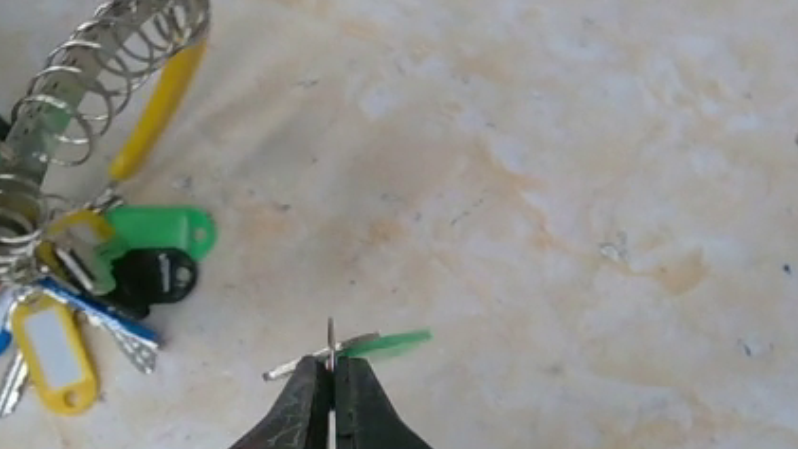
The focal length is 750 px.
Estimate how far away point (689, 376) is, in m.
0.266
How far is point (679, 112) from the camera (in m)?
0.288
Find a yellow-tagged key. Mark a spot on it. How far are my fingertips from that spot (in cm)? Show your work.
Where the fingertips would meet: pixel (339, 372), depth ≈ 14.9 cm
Yellow-tagged key: pixel (61, 374), depth ≈ 28.7 cm
Forward = object depth - fingertip depth = 28.7 - 14.9 = 13.8 cm
Right of the fingertips ≈ -11.1 cm
Down from the fingertips ≈ 2.0 cm
Distance = sqrt(forward^2 + right^2 + down^2) = sqrt(13.8^2 + (-11.1)^2 + 2.0^2) = 17.8 cm
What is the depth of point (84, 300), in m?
0.265
